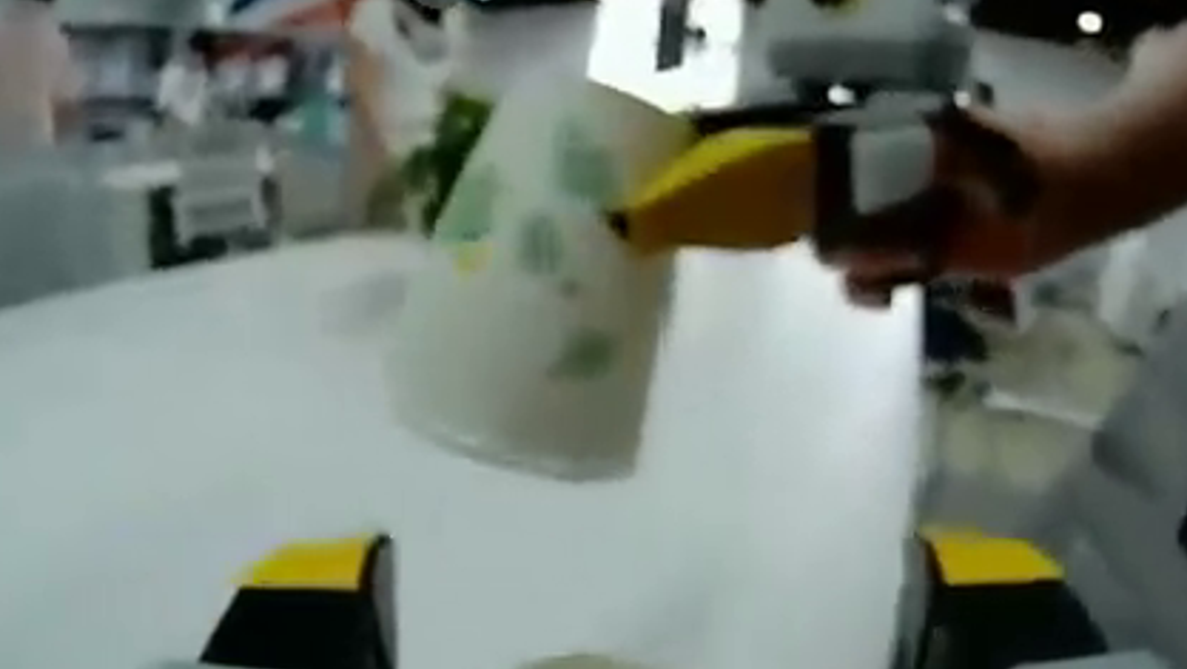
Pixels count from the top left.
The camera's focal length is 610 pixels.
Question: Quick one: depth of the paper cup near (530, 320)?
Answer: roughly 0.124 meters

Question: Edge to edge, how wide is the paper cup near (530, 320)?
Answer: roughly 0.056 meters

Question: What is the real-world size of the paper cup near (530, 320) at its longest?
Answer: roughly 0.084 meters

